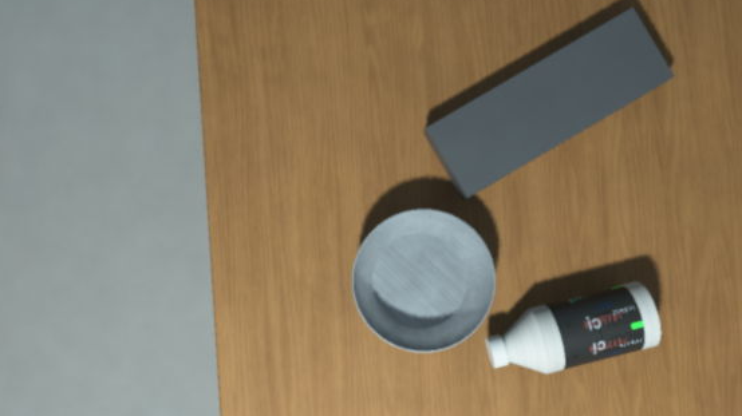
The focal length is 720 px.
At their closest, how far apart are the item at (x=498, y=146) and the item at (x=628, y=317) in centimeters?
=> About 12.3 cm.
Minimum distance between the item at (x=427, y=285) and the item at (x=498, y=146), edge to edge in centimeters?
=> About 2.7 cm.
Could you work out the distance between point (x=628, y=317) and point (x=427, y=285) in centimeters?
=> About 19.2 cm.
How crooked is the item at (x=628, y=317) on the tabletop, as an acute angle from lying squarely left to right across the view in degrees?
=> About 14 deg.
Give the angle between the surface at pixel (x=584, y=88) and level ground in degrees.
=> About 0 deg.
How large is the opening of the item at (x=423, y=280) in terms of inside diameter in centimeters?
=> About 13.2 cm.
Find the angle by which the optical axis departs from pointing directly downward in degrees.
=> About 6 deg.
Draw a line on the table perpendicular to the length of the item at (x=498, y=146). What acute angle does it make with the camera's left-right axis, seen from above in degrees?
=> About 56 deg.
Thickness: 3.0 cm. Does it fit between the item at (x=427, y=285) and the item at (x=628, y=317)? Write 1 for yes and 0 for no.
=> 0
